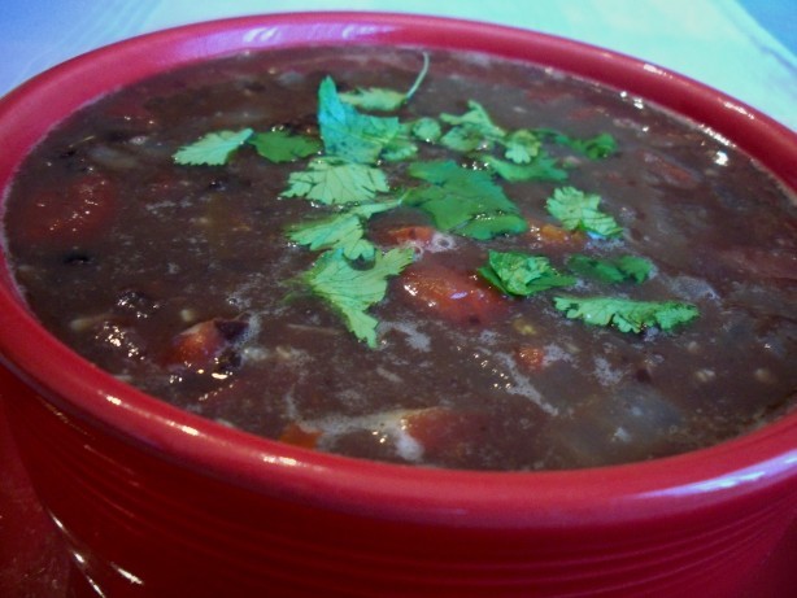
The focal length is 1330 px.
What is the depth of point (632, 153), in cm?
21.8
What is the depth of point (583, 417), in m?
0.157
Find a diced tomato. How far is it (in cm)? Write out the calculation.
Location: (452, 293)
Endpoints: (401, 276), (504, 310)
Size in the image = √((504 - 401)² + (310 - 276)²) = 108 px
Real size ≈ 1.4 cm
Depth = focal length · real size / size in the image = 1330 · 1.4 / 108 = 17.2 cm
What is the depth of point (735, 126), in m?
0.222
